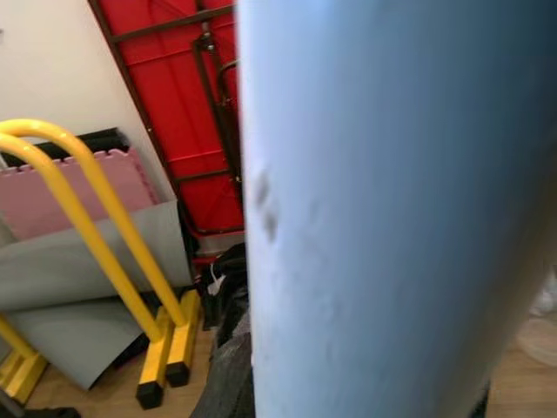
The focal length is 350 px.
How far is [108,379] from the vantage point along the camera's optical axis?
985 mm

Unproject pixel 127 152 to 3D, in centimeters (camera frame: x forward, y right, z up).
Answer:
(100.2, -43.0, 14.8)

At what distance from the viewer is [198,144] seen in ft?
3.17

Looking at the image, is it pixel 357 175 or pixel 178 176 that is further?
pixel 178 176

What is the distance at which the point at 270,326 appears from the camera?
65 millimetres

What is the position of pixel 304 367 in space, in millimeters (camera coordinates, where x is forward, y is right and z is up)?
(76, 6, -35)

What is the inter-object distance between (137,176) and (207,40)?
42.8 cm

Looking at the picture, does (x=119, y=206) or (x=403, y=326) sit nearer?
(x=403, y=326)

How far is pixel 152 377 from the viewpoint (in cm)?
90.6

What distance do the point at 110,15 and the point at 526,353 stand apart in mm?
1243

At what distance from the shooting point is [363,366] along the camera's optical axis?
0.240 ft

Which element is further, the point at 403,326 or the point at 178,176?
the point at 178,176

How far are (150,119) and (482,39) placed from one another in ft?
3.26

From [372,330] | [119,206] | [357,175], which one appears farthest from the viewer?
[119,206]

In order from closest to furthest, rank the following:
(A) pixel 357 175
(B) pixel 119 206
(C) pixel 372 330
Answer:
(A) pixel 357 175 → (C) pixel 372 330 → (B) pixel 119 206

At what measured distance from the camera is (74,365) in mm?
911

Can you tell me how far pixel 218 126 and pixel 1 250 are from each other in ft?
2.29

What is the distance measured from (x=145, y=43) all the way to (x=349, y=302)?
95.7 centimetres

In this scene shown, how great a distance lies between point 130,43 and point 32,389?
993mm

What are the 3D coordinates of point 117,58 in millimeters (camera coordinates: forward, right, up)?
(870, -400, 362)

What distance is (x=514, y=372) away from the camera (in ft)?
2.55

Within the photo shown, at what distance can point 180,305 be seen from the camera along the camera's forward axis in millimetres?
1052

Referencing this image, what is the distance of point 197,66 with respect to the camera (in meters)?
0.84
